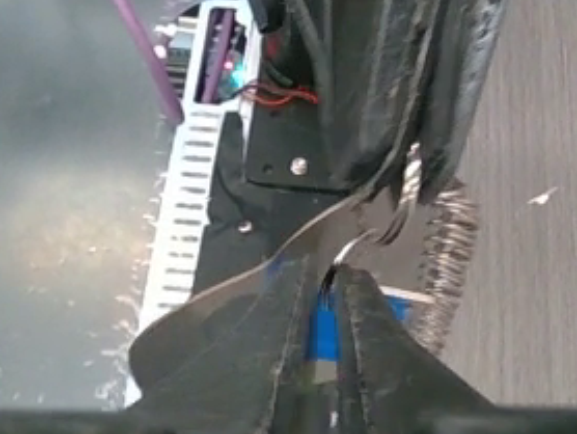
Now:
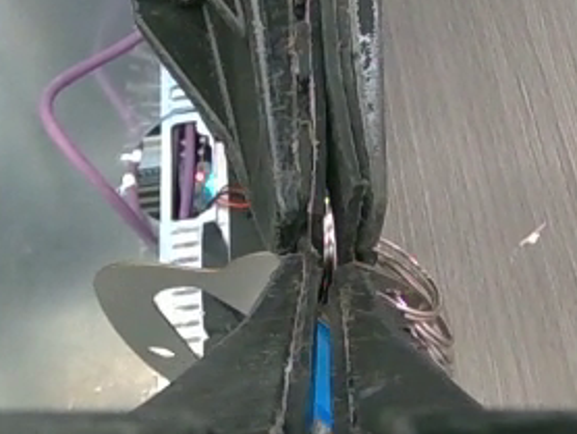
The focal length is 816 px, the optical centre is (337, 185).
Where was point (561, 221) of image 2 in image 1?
[572, 189]
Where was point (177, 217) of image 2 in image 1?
[199, 99]
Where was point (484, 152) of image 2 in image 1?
[513, 106]
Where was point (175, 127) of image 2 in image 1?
[214, 10]
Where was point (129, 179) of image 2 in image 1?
[160, 52]
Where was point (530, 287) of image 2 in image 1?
[528, 245]
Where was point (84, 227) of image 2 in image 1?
[105, 88]
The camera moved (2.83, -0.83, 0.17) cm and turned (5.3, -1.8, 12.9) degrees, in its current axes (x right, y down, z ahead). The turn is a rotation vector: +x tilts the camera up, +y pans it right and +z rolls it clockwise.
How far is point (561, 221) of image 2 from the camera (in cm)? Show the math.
Match in image 1: (572, 189)
Lens distortion: small
Without the rotation = (572, 189) rotated by (-5.3, 1.8, -12.9) degrees = (604, 208)
Disparity in x = 604 − 561 = 43 px
Pixels from centre = 604 − 337 = 267 px
Depth = (focal length × move right − pixels from centre × move ahead) / disparity = (816 × 2.83 − 267 × 0.17) / 43 = (2309.28 − 45.39) / 43 = 2263.89 / 43 = 52.6 cm
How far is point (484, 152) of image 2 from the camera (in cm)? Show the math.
Match in image 1: (513, 106)
Lens distortion: small
Without the rotation = (513, 106) rotated by (-5.3, 1.8, -12.9) degrees = (525, 141)
Disparity in x = 525 − 484 = 41 px
Pixels from centre = 525 − 337 = 188 px
Depth = (focal length × move right − pixels from centre × move ahead) / disparity = (816 × 2.83 − 188 × 0.17) / 41 = (2309.28 − 31.96) / 41 = 2277.32 / 41 = 55.5 cm
